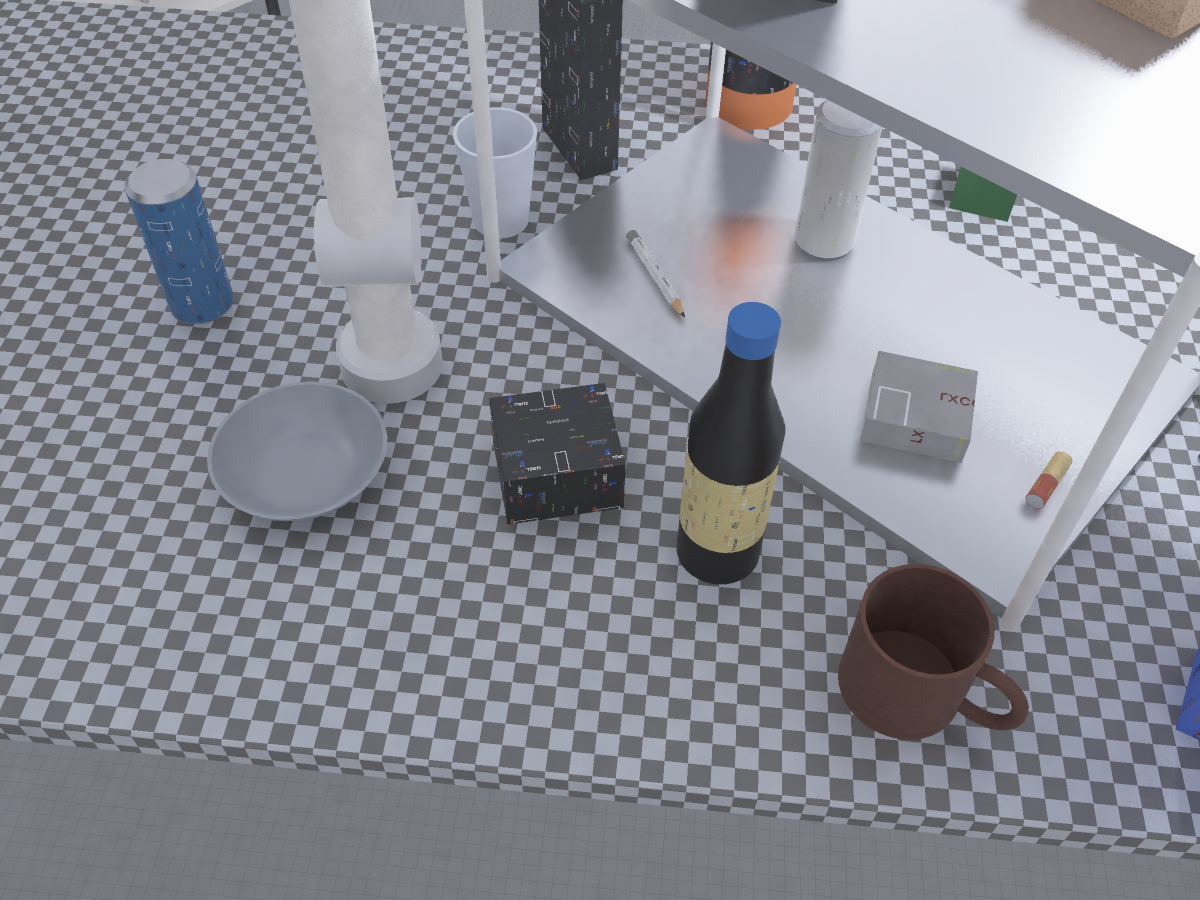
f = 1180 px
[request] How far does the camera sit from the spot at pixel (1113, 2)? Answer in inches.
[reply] 27.2
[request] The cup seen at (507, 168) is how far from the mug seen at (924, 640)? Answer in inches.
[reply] 19.9
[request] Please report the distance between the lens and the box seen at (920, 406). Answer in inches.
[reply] 34.8
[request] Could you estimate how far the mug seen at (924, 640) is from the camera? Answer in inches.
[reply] 31.6
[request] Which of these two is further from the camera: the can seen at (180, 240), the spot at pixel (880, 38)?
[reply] can seen at (180, 240)
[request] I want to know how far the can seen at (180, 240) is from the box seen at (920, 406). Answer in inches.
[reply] 22.8
